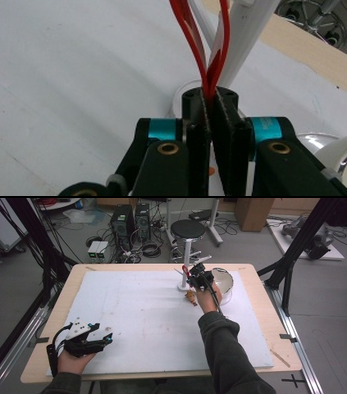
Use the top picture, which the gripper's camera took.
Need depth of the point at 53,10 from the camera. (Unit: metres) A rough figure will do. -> Roughly 0.27 m.
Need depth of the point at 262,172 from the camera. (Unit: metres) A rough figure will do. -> Roughly 0.07 m.
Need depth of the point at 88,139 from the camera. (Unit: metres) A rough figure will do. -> Roughly 0.21 m.
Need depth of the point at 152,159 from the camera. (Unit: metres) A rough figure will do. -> Roughly 0.07 m.
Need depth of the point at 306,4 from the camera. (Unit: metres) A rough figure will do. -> Roughly 1.19 m.
